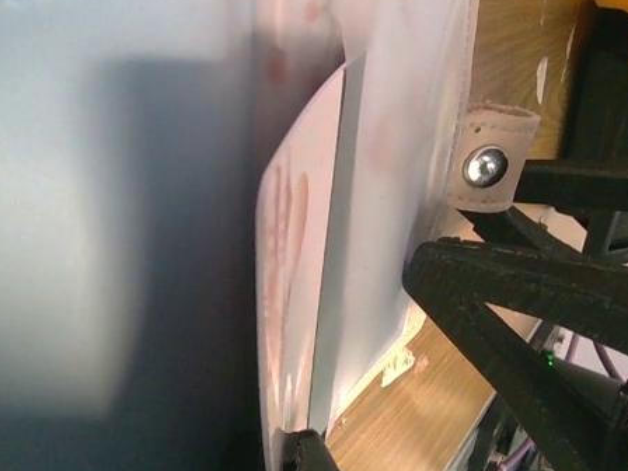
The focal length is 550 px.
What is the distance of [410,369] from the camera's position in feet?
0.595

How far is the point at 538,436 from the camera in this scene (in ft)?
0.408

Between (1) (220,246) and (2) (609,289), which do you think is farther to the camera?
(2) (609,289)

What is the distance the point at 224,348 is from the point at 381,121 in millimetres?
51

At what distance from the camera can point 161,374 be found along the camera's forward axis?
0.073 metres

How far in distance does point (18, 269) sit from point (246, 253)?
36 millimetres

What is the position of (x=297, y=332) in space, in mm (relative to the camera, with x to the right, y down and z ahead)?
(-3, 17, 94)

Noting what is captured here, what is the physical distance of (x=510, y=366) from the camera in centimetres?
12.4

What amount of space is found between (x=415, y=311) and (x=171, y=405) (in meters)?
0.097

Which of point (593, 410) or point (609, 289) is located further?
point (593, 410)

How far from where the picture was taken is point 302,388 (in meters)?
0.102

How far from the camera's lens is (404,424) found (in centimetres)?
19.8

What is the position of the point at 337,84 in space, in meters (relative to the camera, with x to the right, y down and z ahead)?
(0.003, -0.023, 0.086)

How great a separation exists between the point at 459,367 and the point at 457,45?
161 millimetres

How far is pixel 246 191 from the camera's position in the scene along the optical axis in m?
0.077

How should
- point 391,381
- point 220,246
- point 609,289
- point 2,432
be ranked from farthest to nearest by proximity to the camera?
1. point 391,381
2. point 609,289
3. point 220,246
4. point 2,432

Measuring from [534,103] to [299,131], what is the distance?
6.22 inches

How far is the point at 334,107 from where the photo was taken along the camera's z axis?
88 mm

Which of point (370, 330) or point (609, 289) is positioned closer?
point (609, 289)

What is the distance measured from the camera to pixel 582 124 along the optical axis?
0.263 m

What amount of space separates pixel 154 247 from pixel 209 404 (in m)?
0.032

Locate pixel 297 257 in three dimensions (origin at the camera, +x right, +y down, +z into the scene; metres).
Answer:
(-0.003, 0.004, 0.088)

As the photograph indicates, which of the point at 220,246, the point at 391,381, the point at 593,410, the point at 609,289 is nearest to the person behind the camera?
the point at 220,246
